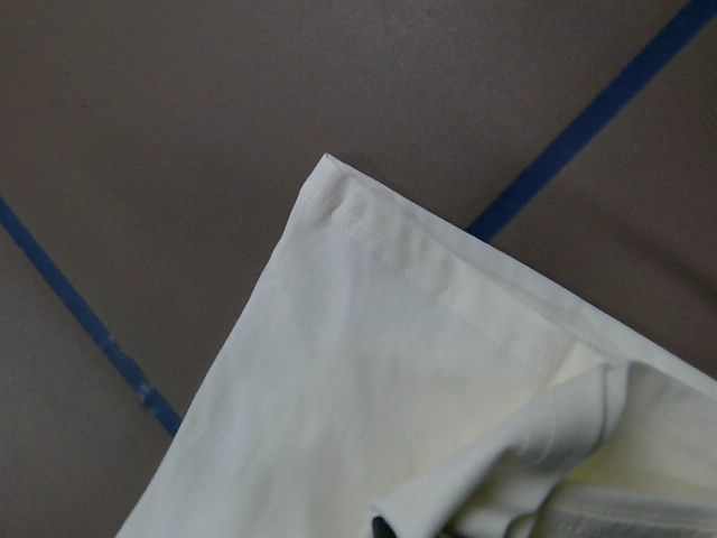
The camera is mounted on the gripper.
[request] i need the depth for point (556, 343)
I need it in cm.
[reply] 19.1 cm
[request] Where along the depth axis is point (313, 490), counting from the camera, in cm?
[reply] 21.8 cm
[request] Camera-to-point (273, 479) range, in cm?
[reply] 22.3 cm
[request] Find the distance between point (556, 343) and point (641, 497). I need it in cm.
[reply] 5.9 cm
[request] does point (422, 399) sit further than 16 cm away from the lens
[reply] yes
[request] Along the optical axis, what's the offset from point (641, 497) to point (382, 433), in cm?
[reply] 3.1 cm
